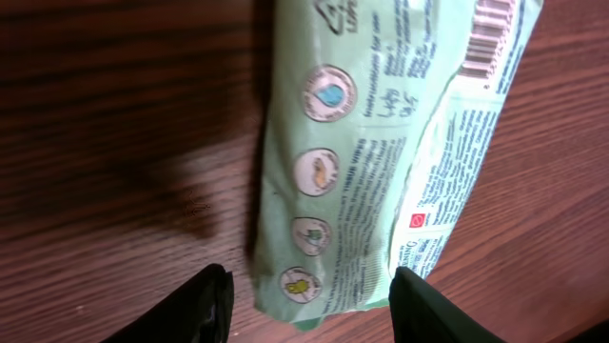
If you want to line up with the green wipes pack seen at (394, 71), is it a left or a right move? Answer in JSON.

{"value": "right"}

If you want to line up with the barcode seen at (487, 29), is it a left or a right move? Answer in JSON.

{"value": "right"}

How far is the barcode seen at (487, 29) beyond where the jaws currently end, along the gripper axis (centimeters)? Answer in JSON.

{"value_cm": 1.6}

